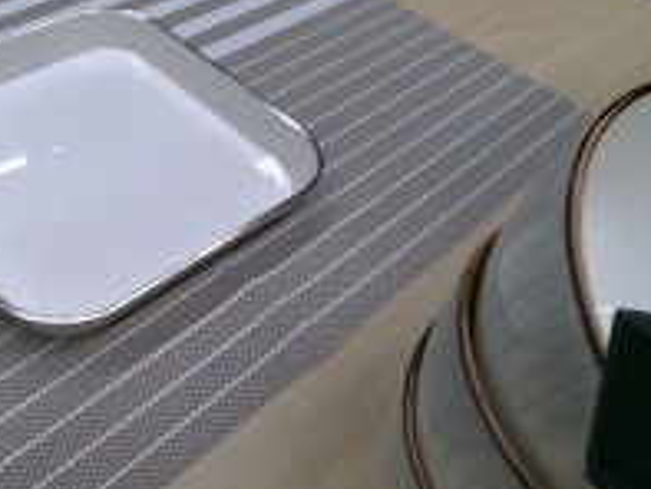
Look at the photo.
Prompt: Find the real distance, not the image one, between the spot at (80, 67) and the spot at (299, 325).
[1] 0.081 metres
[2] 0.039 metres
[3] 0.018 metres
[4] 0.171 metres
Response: 4

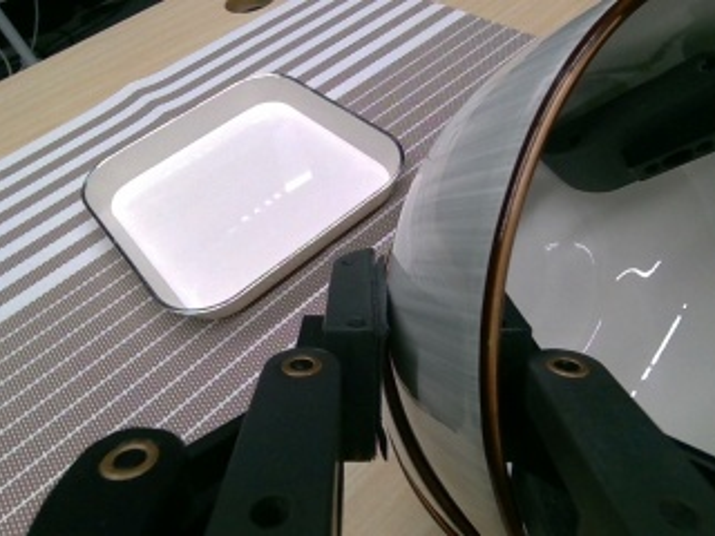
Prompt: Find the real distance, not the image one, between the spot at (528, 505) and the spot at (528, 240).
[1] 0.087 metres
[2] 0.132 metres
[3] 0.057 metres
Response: 1

